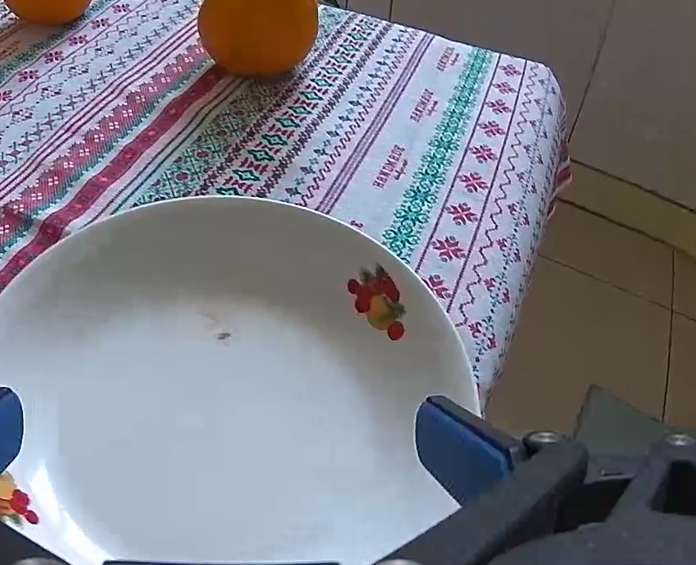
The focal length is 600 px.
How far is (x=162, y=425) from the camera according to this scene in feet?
0.68

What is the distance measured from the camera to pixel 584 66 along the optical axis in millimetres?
964

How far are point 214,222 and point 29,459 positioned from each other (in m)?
0.11

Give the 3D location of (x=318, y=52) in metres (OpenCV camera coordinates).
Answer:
(-0.017, -0.164, 0.420)

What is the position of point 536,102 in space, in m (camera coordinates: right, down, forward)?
(0.138, -0.124, 0.411)

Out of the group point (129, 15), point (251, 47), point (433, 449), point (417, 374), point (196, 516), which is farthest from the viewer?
point (129, 15)

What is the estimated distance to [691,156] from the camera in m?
0.99

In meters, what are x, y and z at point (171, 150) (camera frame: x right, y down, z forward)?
(-0.101, -0.077, 0.338)

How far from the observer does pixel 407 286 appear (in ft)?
0.76

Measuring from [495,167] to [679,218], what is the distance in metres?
0.92

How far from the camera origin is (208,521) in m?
0.19

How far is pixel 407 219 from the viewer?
322 millimetres

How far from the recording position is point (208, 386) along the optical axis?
0.22m

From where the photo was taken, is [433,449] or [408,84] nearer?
[433,449]

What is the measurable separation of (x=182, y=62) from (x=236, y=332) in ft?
0.82

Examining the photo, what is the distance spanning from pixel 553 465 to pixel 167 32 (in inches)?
16.85

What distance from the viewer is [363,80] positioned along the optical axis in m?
0.40

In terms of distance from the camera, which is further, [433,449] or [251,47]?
[251,47]

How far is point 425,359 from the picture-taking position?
0.712 ft

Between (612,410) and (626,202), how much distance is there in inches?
16.98

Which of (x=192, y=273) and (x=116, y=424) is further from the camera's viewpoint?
(x=192, y=273)

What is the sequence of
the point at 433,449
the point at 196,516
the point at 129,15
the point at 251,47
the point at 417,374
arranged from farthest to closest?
1. the point at 129,15
2. the point at 251,47
3. the point at 417,374
4. the point at 196,516
5. the point at 433,449

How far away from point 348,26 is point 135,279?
0.31m
